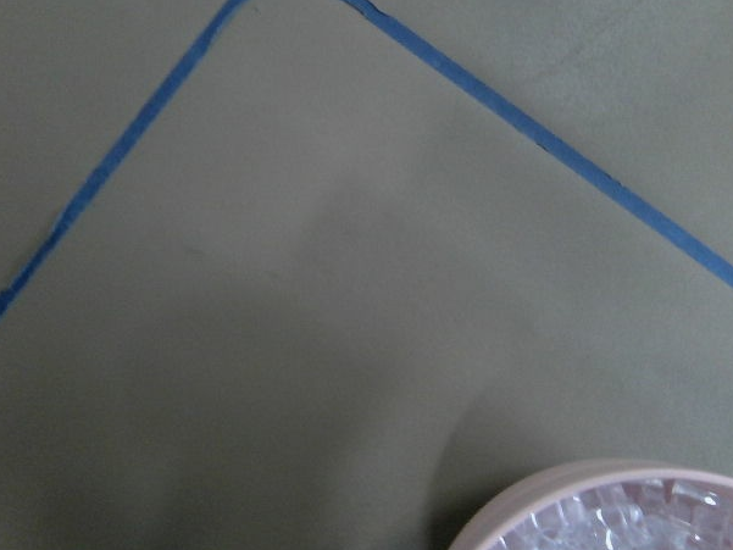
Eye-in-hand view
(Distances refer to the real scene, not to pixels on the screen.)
1. How far is the spot at x=660, y=418 located from the spot at x=551, y=237? Roughly is fine.
It comes to 12 centimetres.
2. How far is the spot at x=85, y=544 located from the spot at x=107, y=233? Roughly is fine.
It comes to 18 centimetres.
3. How far is the spot at x=540, y=322 located from the spot at x=439, y=449? Roughly is fine.
It comes to 9 centimetres.
4. What distance separates the spot at x=540, y=322 from the camera? Roughly is fine.
The spot at x=540, y=322 sits about 32 centimetres away.
5. Please report the distance between the lens and the spot at x=439, y=449. Roughly is fine.
It's about 32 centimetres away.
6. How far off is the spot at x=660, y=418 from whoever took this picture? Roughly is fine.
I'd say 32 centimetres.
7. how far away is the spot at x=551, y=237 from the camera in this shot
Roughly is fine.
About 32 centimetres from the camera.
